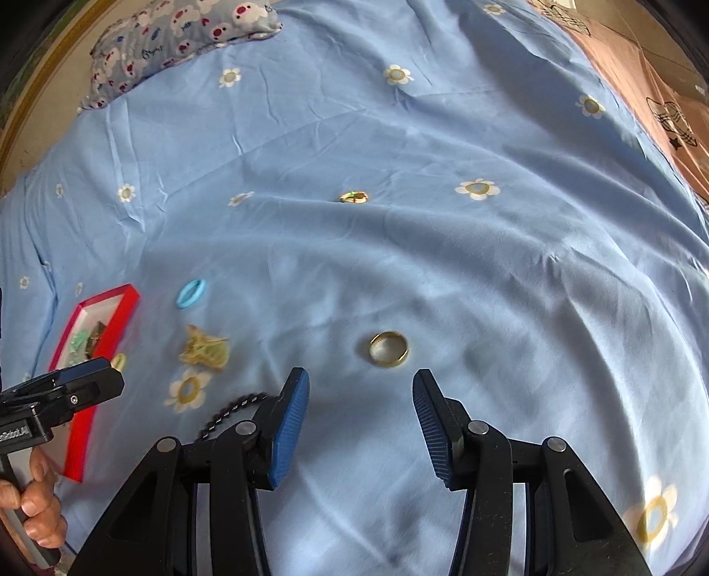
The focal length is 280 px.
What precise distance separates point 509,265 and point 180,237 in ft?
1.439

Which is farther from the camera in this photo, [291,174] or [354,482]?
[291,174]

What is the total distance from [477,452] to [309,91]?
52.6cm

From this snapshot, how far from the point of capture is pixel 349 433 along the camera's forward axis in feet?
0.402

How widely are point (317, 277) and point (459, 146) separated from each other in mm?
285

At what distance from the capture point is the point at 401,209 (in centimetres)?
22.8

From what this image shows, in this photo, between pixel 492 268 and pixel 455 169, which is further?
pixel 455 169

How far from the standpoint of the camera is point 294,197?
13.20 inches

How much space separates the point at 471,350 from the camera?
145mm

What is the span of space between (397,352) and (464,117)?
381 millimetres

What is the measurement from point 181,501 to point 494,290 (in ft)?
0.615

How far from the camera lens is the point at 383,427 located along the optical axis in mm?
122

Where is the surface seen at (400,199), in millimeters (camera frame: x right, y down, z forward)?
(46, -90, 270)

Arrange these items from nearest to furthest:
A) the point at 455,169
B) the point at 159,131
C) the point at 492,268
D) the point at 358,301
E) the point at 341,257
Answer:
the point at 492,268, the point at 358,301, the point at 341,257, the point at 455,169, the point at 159,131

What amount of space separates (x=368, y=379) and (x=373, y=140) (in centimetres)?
35.0

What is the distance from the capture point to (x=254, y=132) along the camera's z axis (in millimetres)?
423

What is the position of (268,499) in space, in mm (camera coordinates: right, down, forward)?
(-44, 104, 104)

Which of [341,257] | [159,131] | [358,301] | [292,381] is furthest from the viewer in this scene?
[159,131]

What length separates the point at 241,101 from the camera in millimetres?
411

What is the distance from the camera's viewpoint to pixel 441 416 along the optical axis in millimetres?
80

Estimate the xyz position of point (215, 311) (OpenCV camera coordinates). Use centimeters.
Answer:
(-13.1, 2.0, 23.8)

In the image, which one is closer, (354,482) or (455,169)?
(354,482)

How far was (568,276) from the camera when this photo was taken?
0.462 ft
